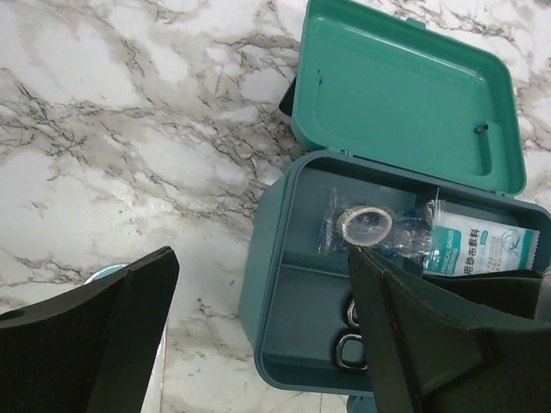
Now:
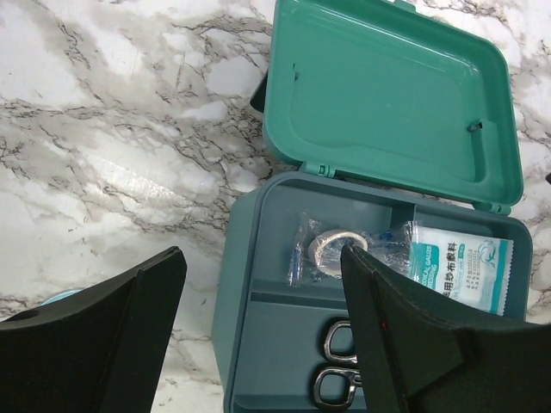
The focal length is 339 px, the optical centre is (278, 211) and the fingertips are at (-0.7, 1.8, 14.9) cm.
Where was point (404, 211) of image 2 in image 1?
[426, 194]
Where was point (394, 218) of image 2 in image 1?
[417, 201]
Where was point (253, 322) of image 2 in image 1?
[282, 291]
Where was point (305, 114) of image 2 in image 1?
[328, 111]
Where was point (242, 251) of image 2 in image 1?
[270, 234]
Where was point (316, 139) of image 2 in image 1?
[338, 133]
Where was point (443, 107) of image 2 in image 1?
[452, 111]
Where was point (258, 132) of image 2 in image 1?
[285, 133]
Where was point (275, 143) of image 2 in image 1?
[303, 131]
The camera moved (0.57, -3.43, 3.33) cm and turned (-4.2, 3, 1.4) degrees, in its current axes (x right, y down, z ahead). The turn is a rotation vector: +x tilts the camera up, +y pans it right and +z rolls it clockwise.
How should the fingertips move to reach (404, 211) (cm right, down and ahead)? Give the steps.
Same point in image 1: (426, 194)
Lens distortion: small
Without the rotation = (426, 194) rotated by (4.2, -3, -1.4) degrees = (405, 166)
Disparity in y = 166 - 211 = -45 px
Pixels from centre = 166 - 211 = -45 px
Depth = (focal length * move down - pixels from centre * move ahead) / disparity = (339 * (-3.43) - (-45) * 3.33) / (-45) = (-1162.77 - (-149.85)) / (-45) = -1012.92 / (-45) = 22.5 cm
Right of the camera = (x - centre x) * depth / focal length = (404 - 278) * 22.5 / 339 = 8.4 cm
Down from the camera = (y - centre y) * depth / focal length = (211 - 211) * 22.5 / 339 = 0.0 cm
From the fingertips = (right, down, depth) - fingertips = (8.4, 0.0, 22.5) - (-0.7, 1.8, 14.9) = (9.1, -1.8, 7.6) cm
Would closing now pinch that exact spot? no
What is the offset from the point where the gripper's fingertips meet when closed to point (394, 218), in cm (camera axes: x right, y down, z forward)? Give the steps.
Same point in image 1: (417, 201)
Lens distortion: small
Without the rotation = (417, 201) rotated by (4.2, -3, -1.4) degrees = (397, 173)
Disparity in y = 173 - 218 = -45 px
Pixels from centre = 173 - 211 = -38 px
Depth = (focal length * move down - pixels from centre * move ahead) / disparity = (339 * (-3.43) - (-38) * 3.33) / (-45) = (-1162.77 - (-126.54)) / (-45) = -1036.23 / (-45) = 23.0 cm
Right of the camera = (x - centre x) * depth / focal length = (394 - 278) * 23.0 / 339 = 7.9 cm
Down from the camera = (y - centre y) * depth / focal length = (218 - 211) * 23.0 / 339 = 0.5 cm
From the fingertips = (right, down, depth) - fingertips = (7.9, 0.5, 23.0) - (-0.7, 1.8, 14.9) = (8.6, -1.3, 8.1) cm
Would closing now pinch that exact spot? no
